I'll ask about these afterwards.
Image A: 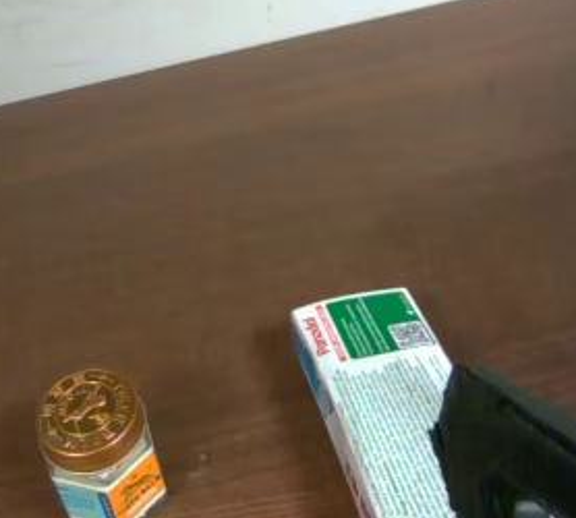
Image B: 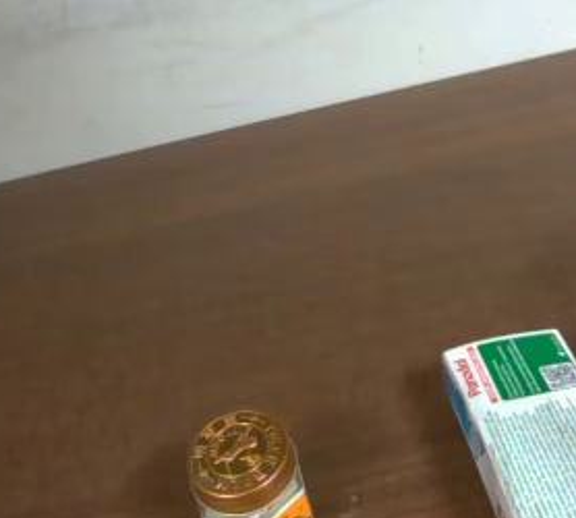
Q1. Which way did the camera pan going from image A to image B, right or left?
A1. left

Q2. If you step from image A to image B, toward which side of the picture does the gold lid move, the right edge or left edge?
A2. right edge

